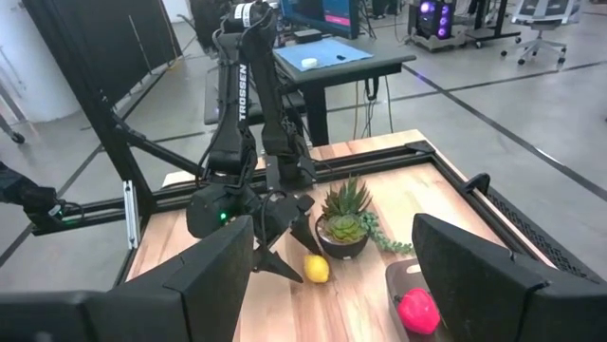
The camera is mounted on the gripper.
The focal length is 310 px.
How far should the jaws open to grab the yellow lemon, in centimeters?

4.1 centimetres.

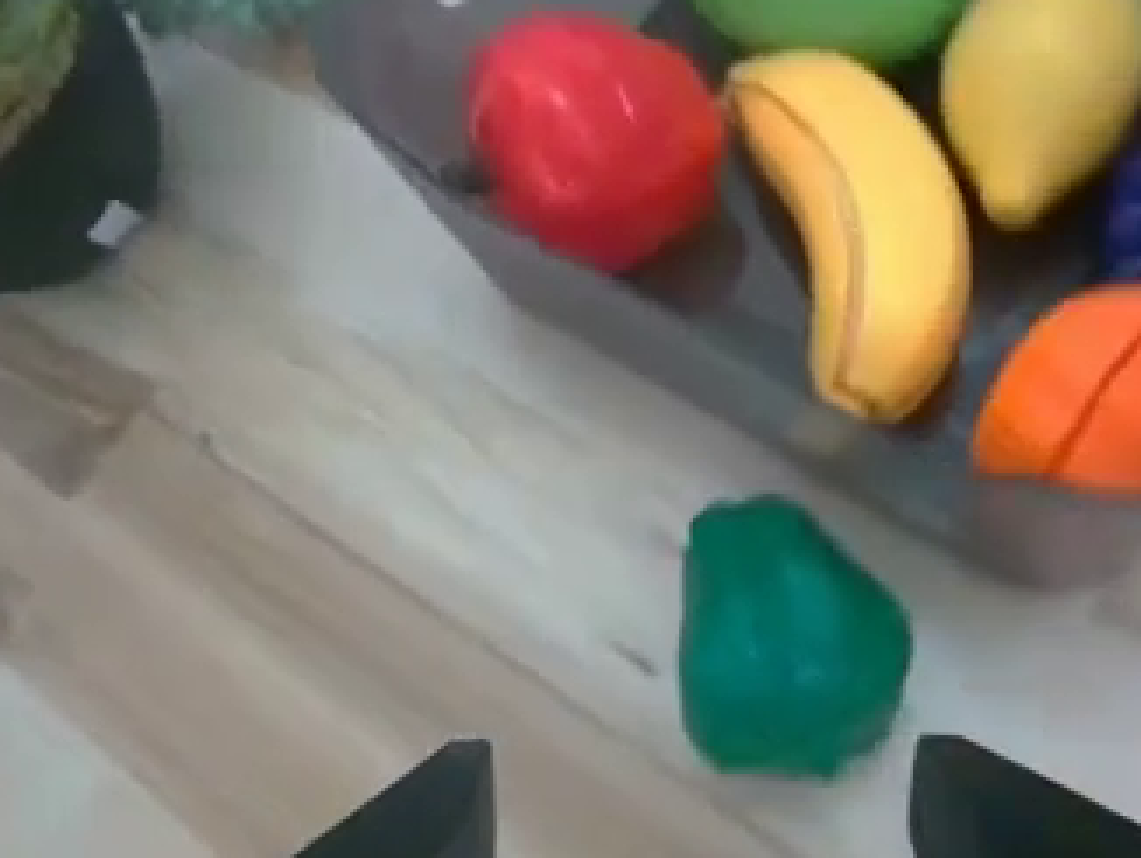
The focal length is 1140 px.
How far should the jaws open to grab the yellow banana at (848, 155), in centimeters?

3.2 centimetres.

